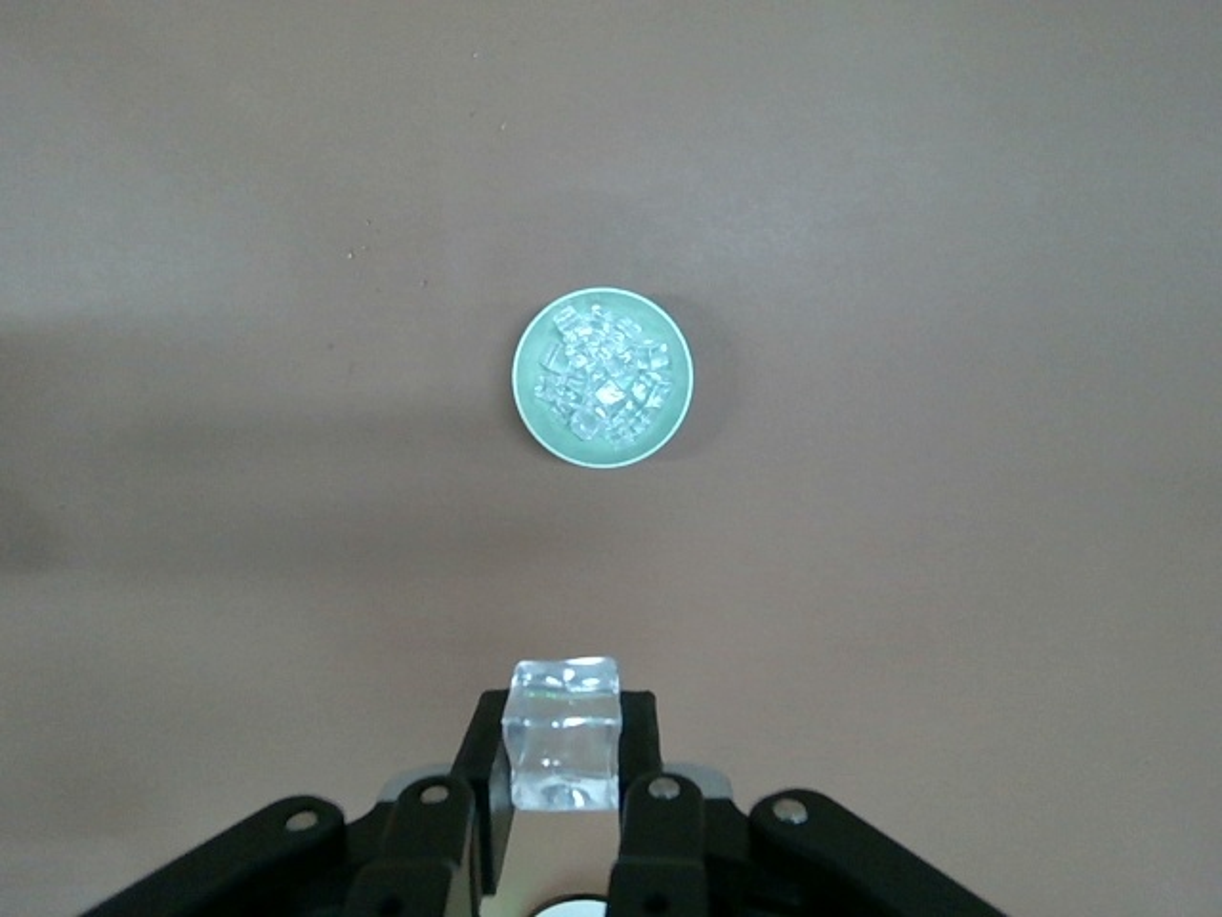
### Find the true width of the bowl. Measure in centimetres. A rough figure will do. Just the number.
14

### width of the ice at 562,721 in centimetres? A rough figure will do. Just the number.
2

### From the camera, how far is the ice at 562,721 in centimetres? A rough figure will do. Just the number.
14

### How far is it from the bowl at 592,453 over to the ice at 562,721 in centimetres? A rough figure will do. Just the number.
44

